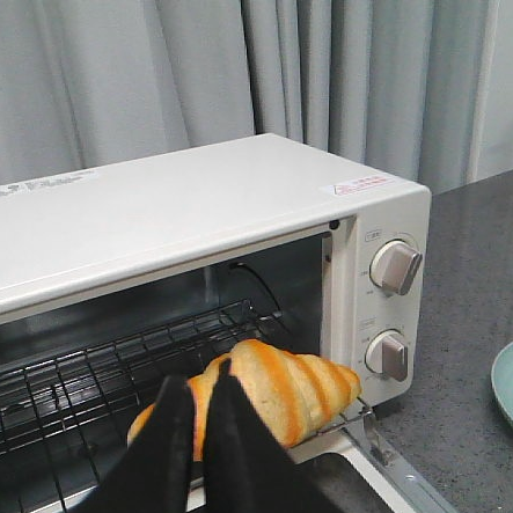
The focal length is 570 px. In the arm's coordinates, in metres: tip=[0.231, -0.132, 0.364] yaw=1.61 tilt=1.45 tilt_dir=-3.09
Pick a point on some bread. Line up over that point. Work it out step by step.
Bread: pixel (297, 393)
Where the gripper would land: below the image
Gap right in the image ≈ 0.050 m
Gap up in the image ≈ 0.175 m
Image right, in the arm's axes = (cos(yaw), sin(yaw)) = (cos(1.61), sin(1.61)) = (-0.039, 0.999)
Image up, in the arm's axes = (-sin(yaw), cos(yaw)) = (-0.999, -0.039)
Move = gap right × image right + gap up × image up = 0.050 × (-0.039, 0.999) + 0.175 × (-0.999, -0.039) = (-0.177, 0.043) m
Target = tip + move = (0.231, -0.132) + (-0.177, 0.043) = (0.054, -0.089) m
Length of the move = √((-0.177)² + 0.043²) = 0.182 m
Lined up to begin with (within 0.02 m)? 0.182 ≥ 0.02, so no
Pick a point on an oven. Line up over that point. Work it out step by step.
Oven: pixel (29, 312)
Where the gripper would land: below the image
Gap right in the image ≈ -0.093 m
Gap up in the image ≈ 0.166 m
Image right, in the arm's axes = (cos(yaw), sin(yaw)) = (cos(1.61), sin(1.61)) = (-0.039, 0.999)
Image up, in the arm's axes = (-sin(yaw), cos(yaw)) = (-0.999, -0.039)
Move = gap right × image right + gap up × image up = -0.093 × (-0.039, 0.999) + 0.166 × (-0.999, -0.039) = (-0.162, -0.099) m
Target = tip + move = (0.231, -0.132) + (-0.162, -0.099) = (0.069, -0.231) m
Length of the move = √((-0.162)² + (-0.099)²) = 0.190 m
Lined up to begin with (within 0.02 m)? 0.190 ≥ 0.02, so no
